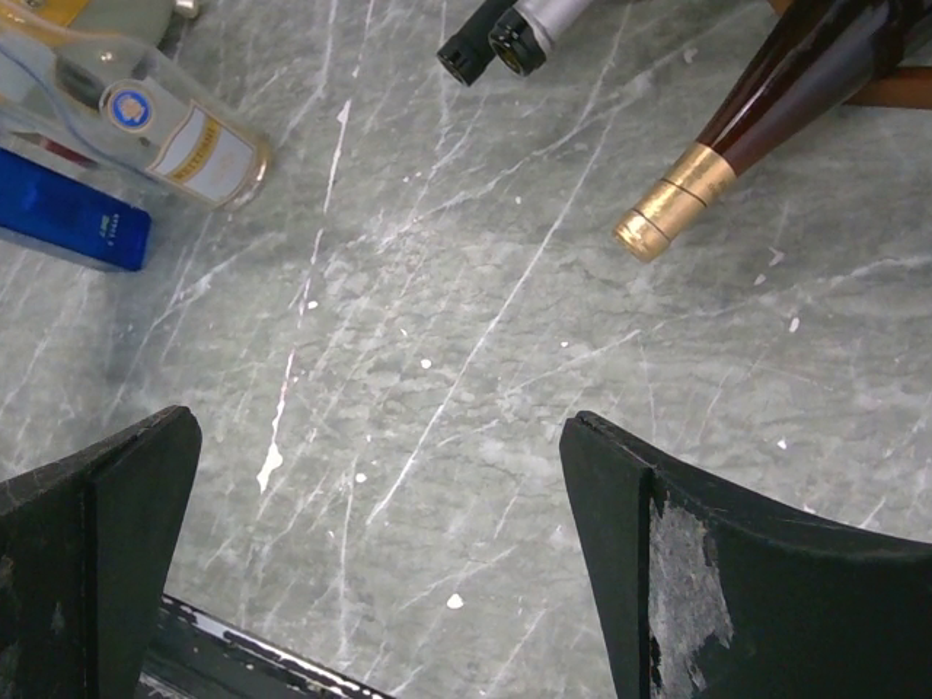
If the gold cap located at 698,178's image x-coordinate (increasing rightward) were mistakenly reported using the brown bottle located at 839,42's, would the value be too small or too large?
too large
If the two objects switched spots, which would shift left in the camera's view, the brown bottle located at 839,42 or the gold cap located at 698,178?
the brown bottle
